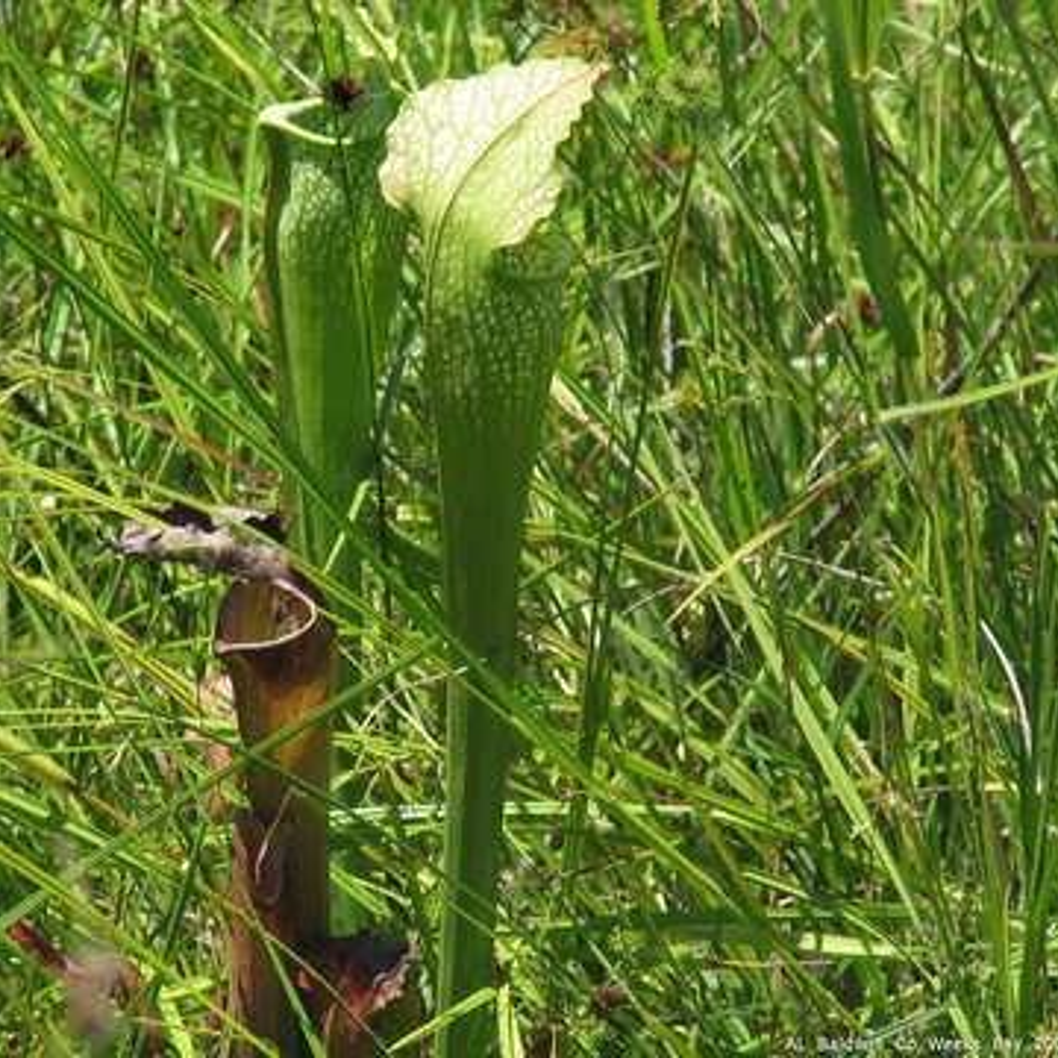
I'm wondering whether the green pitcher tube near [330, 301] is less wide than 0.13 meters. (yes/no)
Answer:
Yes.
From the camera, how far is the green pitcher tube near [330, 301]? Roughly is fine.
Answer:
1.6 meters or so.
